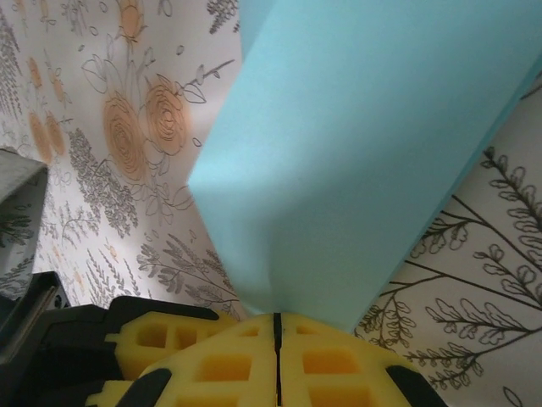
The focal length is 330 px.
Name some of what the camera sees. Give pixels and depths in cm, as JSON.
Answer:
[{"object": "paper", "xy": [364, 127], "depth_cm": 7.2}]

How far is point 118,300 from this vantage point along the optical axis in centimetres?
11.8

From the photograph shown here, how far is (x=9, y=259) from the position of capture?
0.087 m

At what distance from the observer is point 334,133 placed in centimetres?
7.6

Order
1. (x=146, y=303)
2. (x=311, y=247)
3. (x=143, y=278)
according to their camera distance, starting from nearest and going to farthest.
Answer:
(x=311, y=247), (x=146, y=303), (x=143, y=278)

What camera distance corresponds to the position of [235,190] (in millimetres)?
99

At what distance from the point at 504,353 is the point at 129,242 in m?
0.178

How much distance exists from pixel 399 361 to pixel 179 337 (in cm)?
7.8

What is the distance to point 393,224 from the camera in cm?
7.4

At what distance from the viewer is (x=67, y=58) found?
0.560ft

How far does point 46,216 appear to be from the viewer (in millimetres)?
321

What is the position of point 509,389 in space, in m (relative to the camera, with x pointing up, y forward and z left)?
(-0.039, 0.068, -0.049)

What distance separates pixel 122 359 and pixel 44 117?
20.2 centimetres

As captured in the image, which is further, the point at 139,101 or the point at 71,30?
the point at 71,30

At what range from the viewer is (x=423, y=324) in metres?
0.077

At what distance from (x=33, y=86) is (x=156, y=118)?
0.160 m

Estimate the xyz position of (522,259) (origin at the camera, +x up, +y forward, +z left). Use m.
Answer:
(-0.010, 0.059, -0.045)

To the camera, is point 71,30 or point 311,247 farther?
point 71,30
